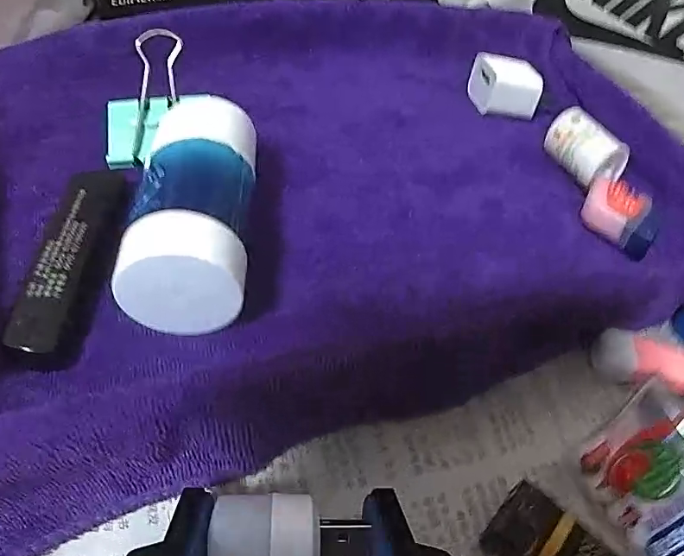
### Please report the distance between the lens and pixel (397, 363).
~11.9 centimeters

### Estimate the distance from the camera to the purple towel near (383, 288).
~16.9 centimeters

### At what distance from the camera does the pink-and-blue lip balm pot near (620, 211) appear?
~19.6 centimeters

### From the camera, how far is the black stick near (63, 262)?
~14.4 centimeters

### Please report the distance between the lens and the teal binder clip near (141, 116).
~18.6 centimeters

### Say how far the purple towel near (383, 288) is from the blue-and-white cylinder near (188, 228).
~6.7 centimeters

